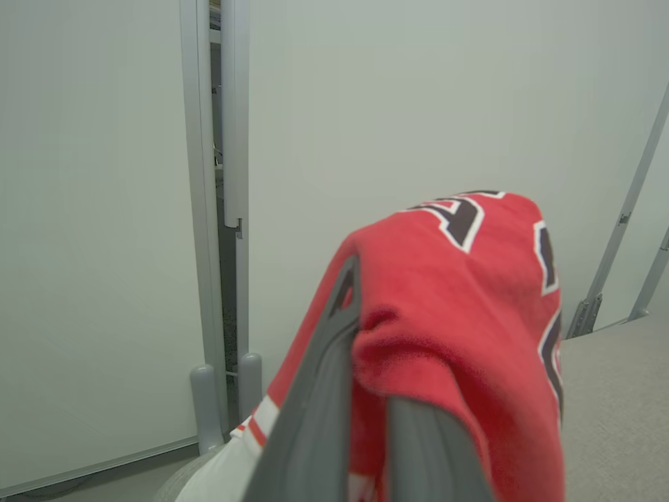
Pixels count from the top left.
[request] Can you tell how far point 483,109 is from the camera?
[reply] About 586 mm.
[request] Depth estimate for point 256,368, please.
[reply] About 650 mm.
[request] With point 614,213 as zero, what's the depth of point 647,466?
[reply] About -566 mm.
